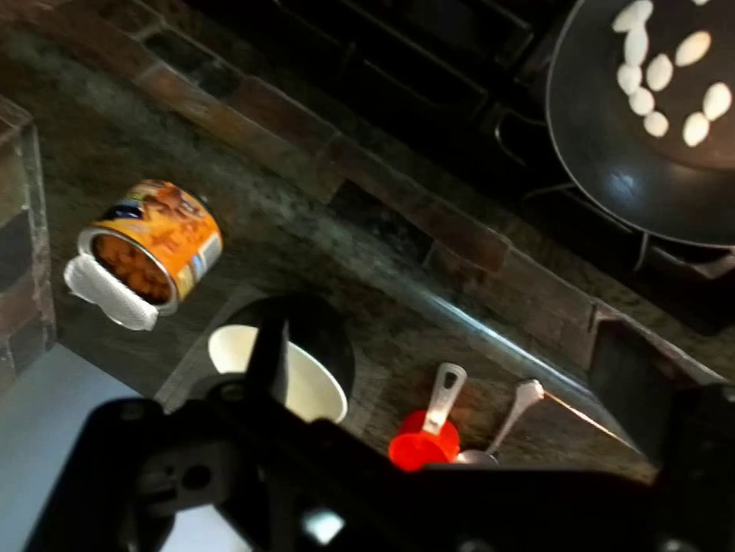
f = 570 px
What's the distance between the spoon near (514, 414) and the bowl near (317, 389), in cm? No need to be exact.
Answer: Roughly 15 cm.
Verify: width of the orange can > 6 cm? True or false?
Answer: True.
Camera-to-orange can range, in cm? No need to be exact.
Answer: Roughly 40 cm.
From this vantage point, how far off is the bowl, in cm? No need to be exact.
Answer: Roughly 43 cm.
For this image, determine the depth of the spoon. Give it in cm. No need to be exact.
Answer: Roughly 43 cm.
